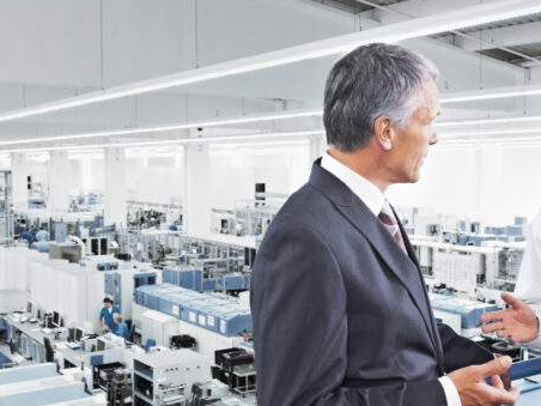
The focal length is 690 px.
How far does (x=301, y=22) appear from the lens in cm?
940

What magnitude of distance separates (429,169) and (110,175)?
36.6 feet

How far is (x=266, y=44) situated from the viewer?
9063mm

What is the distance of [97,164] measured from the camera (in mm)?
39765

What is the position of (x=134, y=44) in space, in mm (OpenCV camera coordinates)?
(-1558, -1815, 7967)

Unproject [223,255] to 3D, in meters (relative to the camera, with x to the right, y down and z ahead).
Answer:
(-1.21, 1.35, 17.86)

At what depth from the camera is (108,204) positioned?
24.0 meters

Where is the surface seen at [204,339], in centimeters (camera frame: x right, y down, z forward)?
(-93, 191, 972)

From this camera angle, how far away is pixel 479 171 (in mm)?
24207

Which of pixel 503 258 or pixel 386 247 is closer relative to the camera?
pixel 386 247

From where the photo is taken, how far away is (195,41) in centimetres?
843

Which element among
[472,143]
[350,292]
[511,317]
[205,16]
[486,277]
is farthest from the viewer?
[472,143]

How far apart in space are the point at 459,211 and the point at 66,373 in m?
18.8

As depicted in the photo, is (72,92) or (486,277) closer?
(72,92)

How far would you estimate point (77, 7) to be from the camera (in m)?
7.53

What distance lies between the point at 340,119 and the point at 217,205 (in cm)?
2422

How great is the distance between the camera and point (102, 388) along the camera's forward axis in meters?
9.19

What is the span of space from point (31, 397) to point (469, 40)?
8787 millimetres

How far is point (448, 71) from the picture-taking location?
11539 mm

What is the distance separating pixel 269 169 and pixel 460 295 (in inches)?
398

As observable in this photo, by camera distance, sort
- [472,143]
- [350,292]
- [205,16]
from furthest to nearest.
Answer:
1. [472,143]
2. [205,16]
3. [350,292]

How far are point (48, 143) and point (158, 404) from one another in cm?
1603

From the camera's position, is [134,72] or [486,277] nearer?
[134,72]
